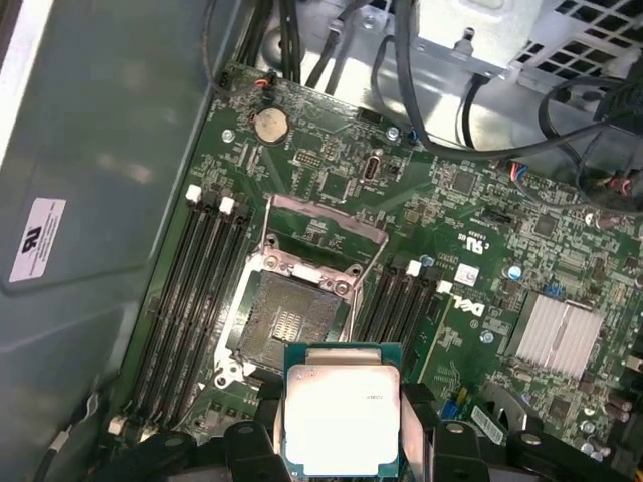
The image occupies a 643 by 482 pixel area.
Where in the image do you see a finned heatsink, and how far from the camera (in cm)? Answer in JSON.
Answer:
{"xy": [558, 336], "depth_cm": 24.0}

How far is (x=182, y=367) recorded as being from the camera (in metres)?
0.253

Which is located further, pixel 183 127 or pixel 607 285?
pixel 607 285

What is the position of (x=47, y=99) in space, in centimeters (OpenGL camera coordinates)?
(-8.3, 4.4, -11.9)

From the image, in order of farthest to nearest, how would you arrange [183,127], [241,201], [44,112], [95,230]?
[241,201] > [183,127] > [95,230] > [44,112]

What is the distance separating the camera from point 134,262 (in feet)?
0.735

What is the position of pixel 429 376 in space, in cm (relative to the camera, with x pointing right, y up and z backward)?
(6.9, -8.4, -25.4)

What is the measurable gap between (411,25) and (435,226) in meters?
0.120

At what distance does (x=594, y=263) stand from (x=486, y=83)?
0.438ft

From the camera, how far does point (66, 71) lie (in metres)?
0.123

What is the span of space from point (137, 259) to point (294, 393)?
0.136 metres

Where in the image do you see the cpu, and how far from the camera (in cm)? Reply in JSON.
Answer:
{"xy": [344, 412], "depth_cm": 14.3}

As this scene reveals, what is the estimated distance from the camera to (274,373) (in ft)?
0.821

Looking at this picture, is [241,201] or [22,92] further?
[241,201]

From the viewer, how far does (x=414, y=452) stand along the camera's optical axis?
0.119 m

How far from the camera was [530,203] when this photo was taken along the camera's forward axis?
0.249 metres

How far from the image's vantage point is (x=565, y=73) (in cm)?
24.5

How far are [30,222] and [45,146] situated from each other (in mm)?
27

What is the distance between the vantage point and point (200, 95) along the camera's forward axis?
233mm

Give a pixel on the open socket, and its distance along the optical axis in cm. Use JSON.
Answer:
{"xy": [286, 321], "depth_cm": 24.9}
